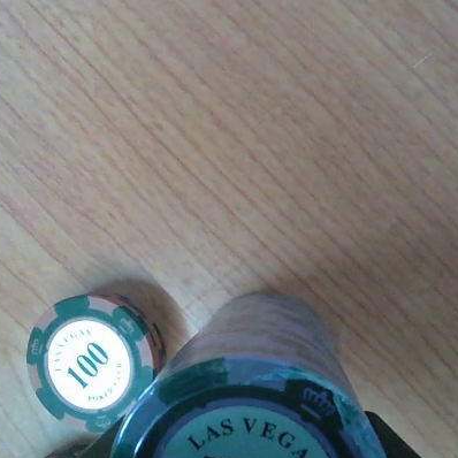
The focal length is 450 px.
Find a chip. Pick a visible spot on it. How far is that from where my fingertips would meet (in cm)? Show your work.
Where the fingertips would meet: at (246, 435), depth ≈ 9.5 cm
Chip: at (96, 353), depth ≈ 12.7 cm
Ahead = object depth - fingertip depth = 12.7 - 9.5 = 3.2 cm
Right of the fingertips ≈ -4.2 cm
Down from the fingertips ≈ -1.2 cm
Total distance = √(ahead² + right² + down²) = √(3.2² + (-4.2)² + (-1.2)²) = 5.4 cm
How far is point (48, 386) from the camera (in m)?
0.13
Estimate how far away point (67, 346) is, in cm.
12.9
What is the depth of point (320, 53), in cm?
12.4
